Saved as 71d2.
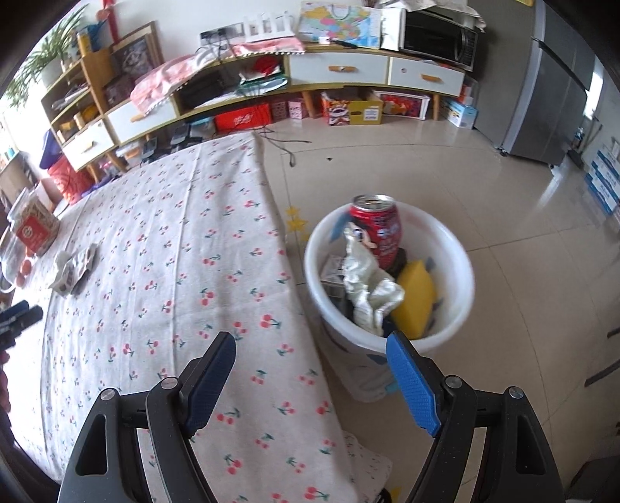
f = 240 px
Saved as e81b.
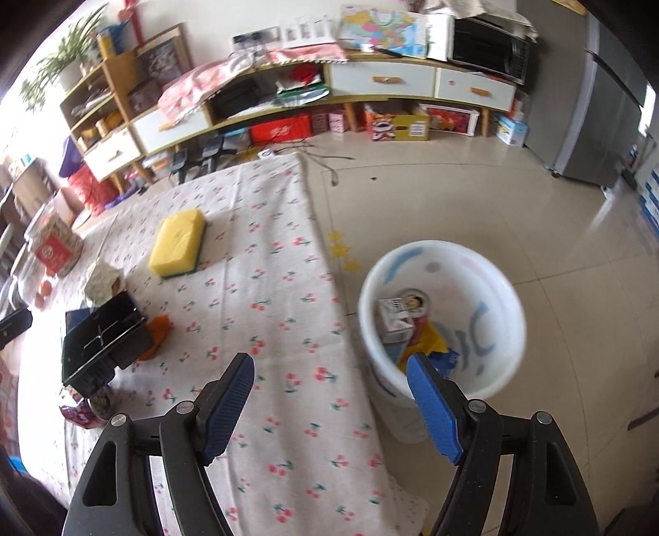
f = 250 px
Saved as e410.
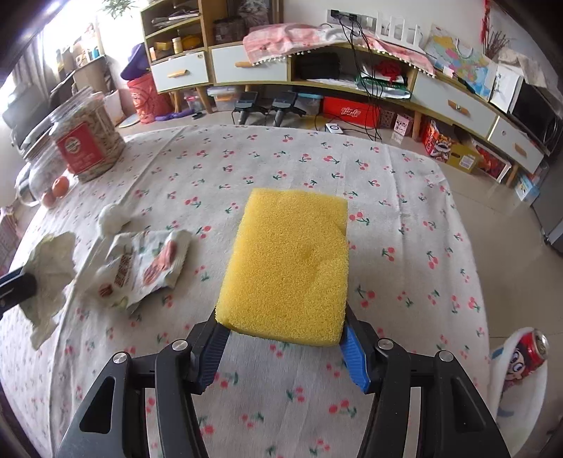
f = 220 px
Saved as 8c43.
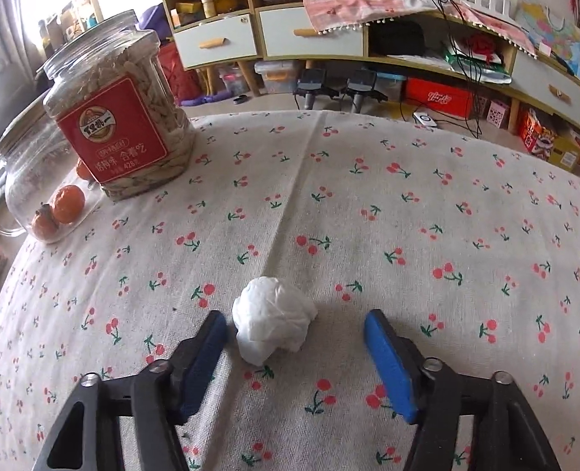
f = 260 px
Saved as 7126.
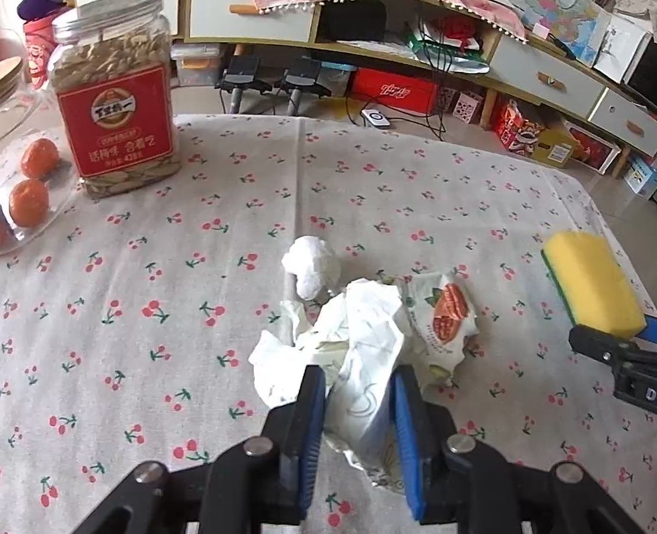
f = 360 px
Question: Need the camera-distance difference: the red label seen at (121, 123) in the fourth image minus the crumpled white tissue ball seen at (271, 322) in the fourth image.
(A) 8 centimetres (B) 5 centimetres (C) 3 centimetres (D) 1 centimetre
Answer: B

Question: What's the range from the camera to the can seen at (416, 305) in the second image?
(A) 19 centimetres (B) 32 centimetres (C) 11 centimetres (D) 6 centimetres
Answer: B

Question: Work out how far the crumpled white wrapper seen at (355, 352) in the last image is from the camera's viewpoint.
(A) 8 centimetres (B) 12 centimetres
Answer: B

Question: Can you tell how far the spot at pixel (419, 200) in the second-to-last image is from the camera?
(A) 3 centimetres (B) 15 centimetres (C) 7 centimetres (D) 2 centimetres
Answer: B

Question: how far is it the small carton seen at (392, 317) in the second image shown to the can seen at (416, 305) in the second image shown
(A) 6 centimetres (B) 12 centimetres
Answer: A

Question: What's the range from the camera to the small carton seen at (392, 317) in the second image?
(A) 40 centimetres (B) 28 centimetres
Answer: B

